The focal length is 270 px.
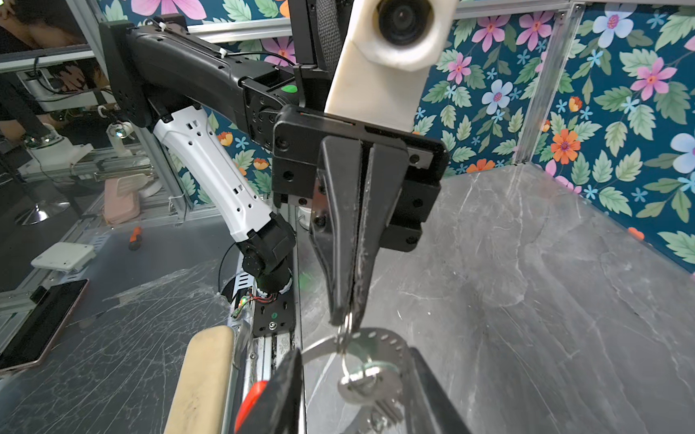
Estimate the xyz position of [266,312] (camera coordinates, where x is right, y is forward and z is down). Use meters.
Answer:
(-0.142, 0.492, 0.157)

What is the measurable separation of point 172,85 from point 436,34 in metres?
0.306

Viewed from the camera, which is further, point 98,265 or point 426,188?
point 98,265

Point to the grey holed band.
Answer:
(383, 340)

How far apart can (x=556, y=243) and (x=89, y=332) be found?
91.3 cm

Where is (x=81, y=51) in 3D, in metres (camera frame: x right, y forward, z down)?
(-0.574, 0.583, -0.335)

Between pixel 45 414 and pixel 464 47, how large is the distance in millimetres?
1009

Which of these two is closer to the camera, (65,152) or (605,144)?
(605,144)

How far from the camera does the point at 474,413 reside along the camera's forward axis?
370 millimetres

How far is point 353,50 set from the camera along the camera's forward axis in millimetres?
131

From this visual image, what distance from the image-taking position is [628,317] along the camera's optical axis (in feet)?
1.457

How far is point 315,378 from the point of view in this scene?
419 millimetres

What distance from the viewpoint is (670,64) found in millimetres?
487

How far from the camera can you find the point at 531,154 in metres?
0.840

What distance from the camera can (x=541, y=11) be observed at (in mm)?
621

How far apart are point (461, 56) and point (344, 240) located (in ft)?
2.432

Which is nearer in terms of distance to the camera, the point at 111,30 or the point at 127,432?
the point at 111,30

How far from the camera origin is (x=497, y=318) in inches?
18.20

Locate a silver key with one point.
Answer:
(367, 384)
